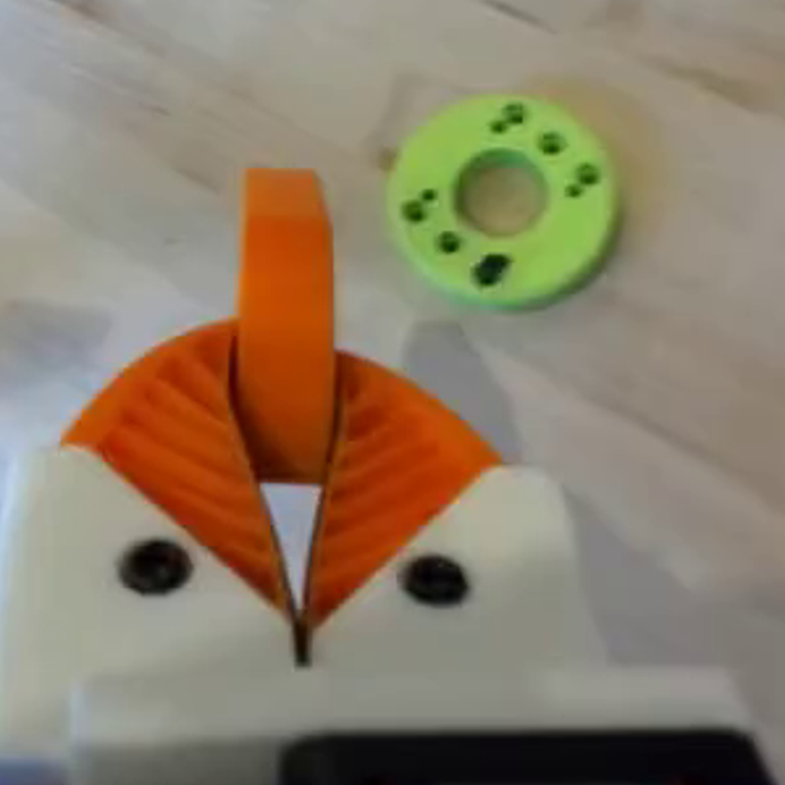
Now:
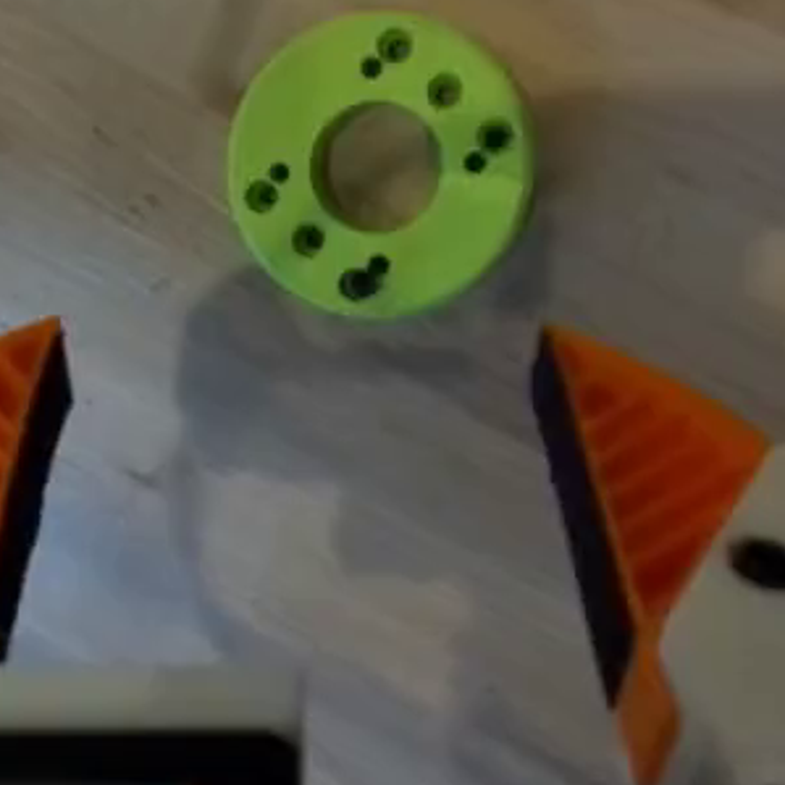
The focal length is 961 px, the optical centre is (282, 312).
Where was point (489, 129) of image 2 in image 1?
[584, 170]
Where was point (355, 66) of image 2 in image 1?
[486, 126]
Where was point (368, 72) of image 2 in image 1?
[495, 129]
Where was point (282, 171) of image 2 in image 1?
[430, 194]
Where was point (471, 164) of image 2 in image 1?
[570, 191]
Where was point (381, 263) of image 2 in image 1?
[499, 264]
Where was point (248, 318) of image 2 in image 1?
[390, 315]
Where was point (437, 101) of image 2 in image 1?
[546, 150]
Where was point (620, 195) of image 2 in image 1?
[679, 231]
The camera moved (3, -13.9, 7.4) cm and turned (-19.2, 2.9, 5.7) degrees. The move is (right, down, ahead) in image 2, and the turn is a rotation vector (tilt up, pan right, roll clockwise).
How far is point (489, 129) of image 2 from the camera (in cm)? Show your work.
Same point in image 1: (584, 170)
Lens distortion: small
With the camera's turn undone = (584, 170) rotated by (19.2, -2.9, -5.7) degrees = (530, -217)
Disparity in y = -217 - 129 = -346 px
Pixels from centre = -217 - 312 = -529 px
Depth = (focal length * move down - pixels from centre * move ahead) / disparity = (961 * (-13.9) - (-529) * 7.4) / (-346) = (-13357.9 - (-3914.6)) / (-346) = -9443.3 / (-346) = 27.3 cm
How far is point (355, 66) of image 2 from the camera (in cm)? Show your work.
Same point in image 1: (486, 126)
Lens distortion: small
With the camera's turn undone = (486, 126) rotated by (19.2, -2.9, -5.7) degrees = (420, -263)
Disparity in y = -263 - 66 = -329 px
Pixels from centre = -263 - 312 = -575 px
Depth = (focal length * move down - pixels from centre * move ahead) / disparity = (961 * (-13.9) - (-575) * 7.4) / (-329) = (-13357.9 - (-4255)) / (-329) = -9102.9 / (-329) = 27.7 cm
